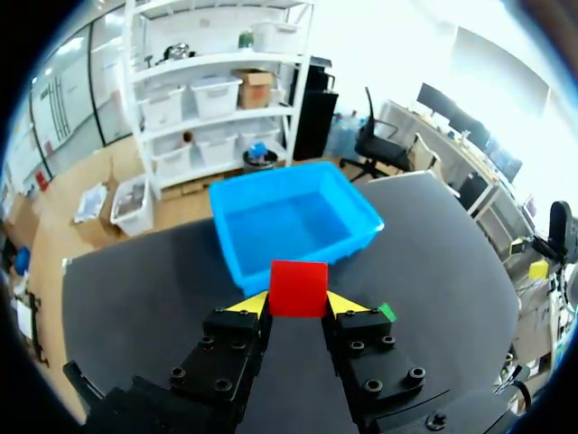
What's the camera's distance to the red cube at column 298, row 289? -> 10.5 centimetres.
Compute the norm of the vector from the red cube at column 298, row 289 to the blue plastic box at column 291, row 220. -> 23.8 centimetres.
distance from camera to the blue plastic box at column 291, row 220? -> 34.0 centimetres.
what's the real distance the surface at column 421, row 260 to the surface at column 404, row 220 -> 11.0 centimetres.
